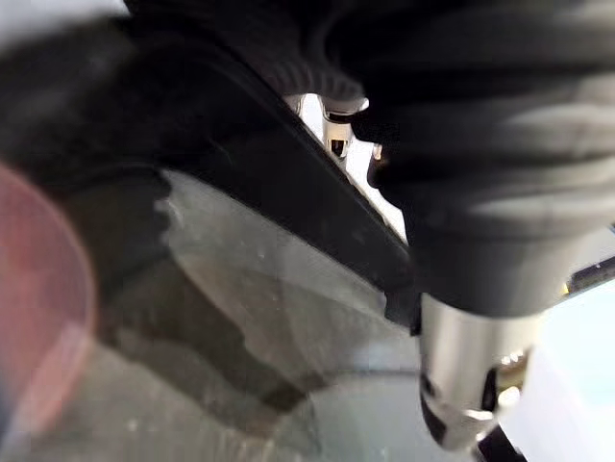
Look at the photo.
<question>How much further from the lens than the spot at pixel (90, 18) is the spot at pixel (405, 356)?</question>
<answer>91 mm</answer>
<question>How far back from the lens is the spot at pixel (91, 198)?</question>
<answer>92 mm</answer>
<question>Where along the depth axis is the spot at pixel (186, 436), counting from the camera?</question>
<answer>90 mm</answer>
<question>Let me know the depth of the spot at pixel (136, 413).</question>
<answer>83 mm</answer>
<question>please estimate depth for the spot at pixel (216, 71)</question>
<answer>84 mm</answer>
